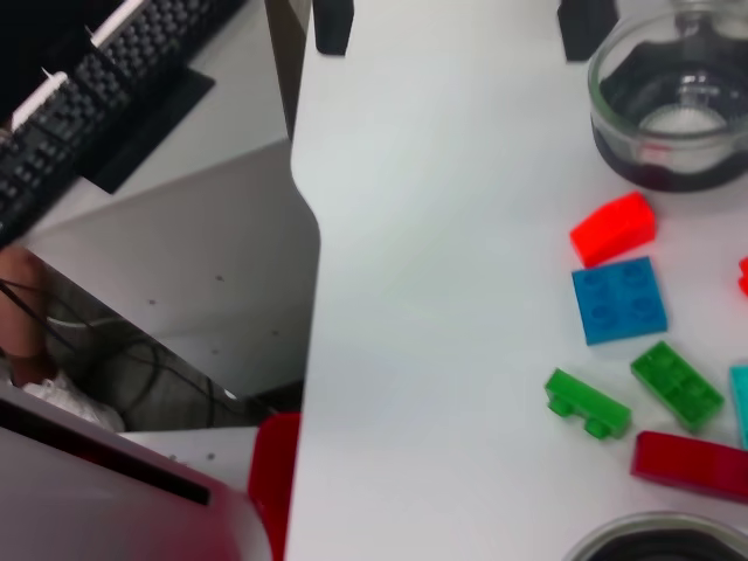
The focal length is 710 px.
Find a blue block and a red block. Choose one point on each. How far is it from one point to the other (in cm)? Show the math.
Blue block: pixel (620, 298), depth ≈ 28.6 cm
Red block: pixel (624, 222), depth ≈ 29.4 cm
Gap in the image plane ≈ 3.2 cm
Depth gap = 29.4 - 28.6 = 0.8 cm
Straight-line distance = sqrt(gap in the image plane^2 + depth gap^2) = sqrt(3.2^2 + 0.8^2) = 3.3 cm
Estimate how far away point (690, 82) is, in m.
0.322
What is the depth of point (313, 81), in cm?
42.2
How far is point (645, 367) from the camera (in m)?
0.273
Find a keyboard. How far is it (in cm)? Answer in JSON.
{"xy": [112, 78], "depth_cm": 75.6}
